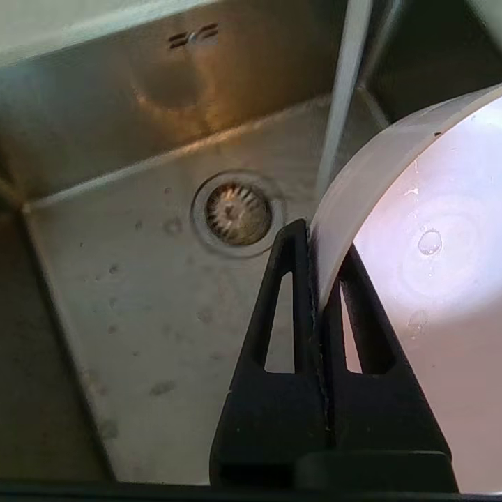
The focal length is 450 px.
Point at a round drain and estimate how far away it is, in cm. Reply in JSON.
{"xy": [236, 204], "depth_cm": 55.9}
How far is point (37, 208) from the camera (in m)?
0.529
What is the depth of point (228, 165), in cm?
57.1
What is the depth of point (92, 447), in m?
0.453
